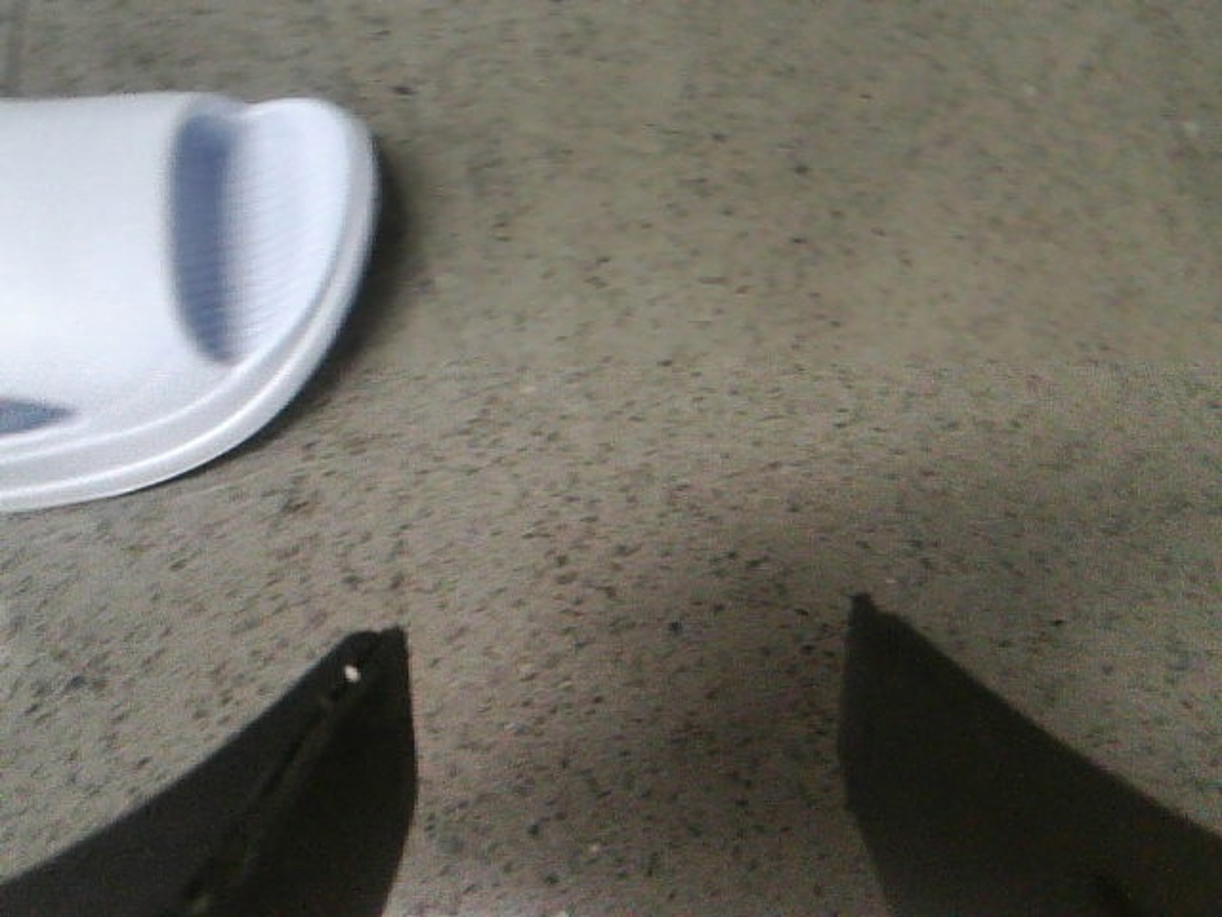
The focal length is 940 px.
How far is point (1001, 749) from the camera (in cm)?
8.1
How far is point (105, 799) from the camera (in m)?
0.224
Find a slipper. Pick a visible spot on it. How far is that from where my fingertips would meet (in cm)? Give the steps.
Where the fingertips would meet: at (629, 694), depth ≈ 11.7 cm
Slipper: at (184, 230), depth ≈ 24.2 cm
Forward = object depth − fingertip depth = 24.2 − 11.7 = 12.5 cm
Right of the fingertips ≈ -11.0 cm
Down from the fingertips ≈ -8.4 cm
Total distance = √(forward² + right² + down²) = √(12.5² + (-11.0)² + (-8.4)²) = 18.6 cm
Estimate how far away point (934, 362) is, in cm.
25.7
